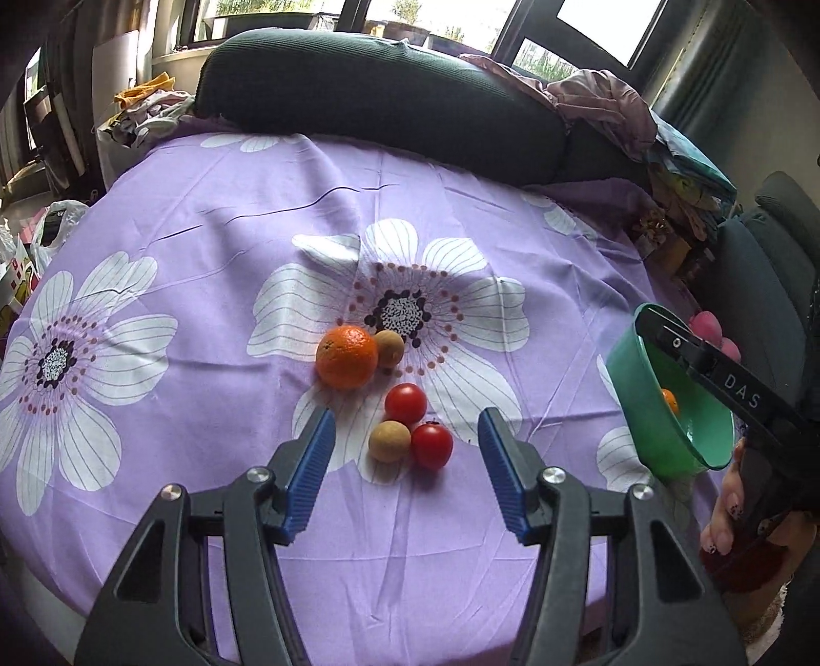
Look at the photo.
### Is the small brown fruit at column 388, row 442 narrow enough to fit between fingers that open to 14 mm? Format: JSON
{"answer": false}

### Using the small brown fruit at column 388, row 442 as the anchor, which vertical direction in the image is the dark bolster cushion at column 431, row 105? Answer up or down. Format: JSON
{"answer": "up"}

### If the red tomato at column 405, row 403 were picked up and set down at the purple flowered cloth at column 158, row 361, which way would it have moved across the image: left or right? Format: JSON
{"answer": "left"}

